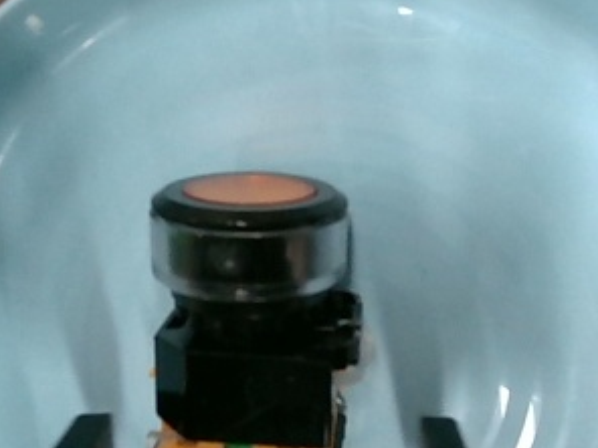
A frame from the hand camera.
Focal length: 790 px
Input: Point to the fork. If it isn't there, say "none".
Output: none
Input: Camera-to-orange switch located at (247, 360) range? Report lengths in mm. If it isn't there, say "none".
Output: Roughly 136 mm
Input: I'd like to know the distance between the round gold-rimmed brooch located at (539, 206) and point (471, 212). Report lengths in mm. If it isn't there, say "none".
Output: none
